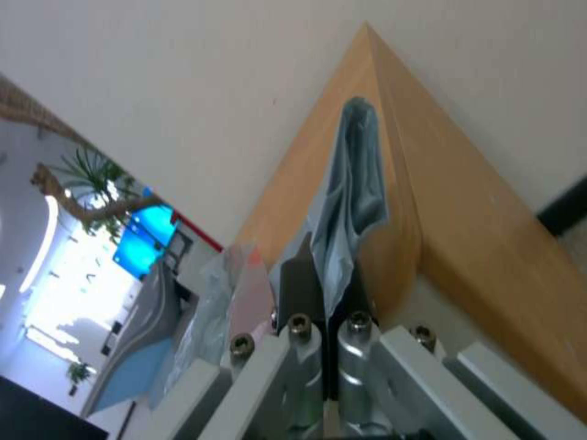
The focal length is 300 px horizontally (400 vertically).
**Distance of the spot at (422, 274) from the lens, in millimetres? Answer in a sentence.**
Seen from the camera, the spot at (422, 274) lies at a depth of 136 millimetres.

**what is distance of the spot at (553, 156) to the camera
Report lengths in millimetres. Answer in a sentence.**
In this image, the depth of the spot at (553, 156) is roughly 479 millimetres.

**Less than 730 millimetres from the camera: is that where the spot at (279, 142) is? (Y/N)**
Y

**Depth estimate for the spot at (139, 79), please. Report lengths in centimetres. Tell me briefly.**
The spot at (139, 79) is at a depth of 49.2 centimetres.

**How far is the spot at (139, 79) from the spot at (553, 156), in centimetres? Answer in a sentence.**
The spot at (139, 79) and the spot at (553, 156) sit about 68.3 centimetres from each other.

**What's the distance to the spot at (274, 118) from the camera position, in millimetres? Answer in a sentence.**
The spot at (274, 118) appears at a camera distance of 492 millimetres.

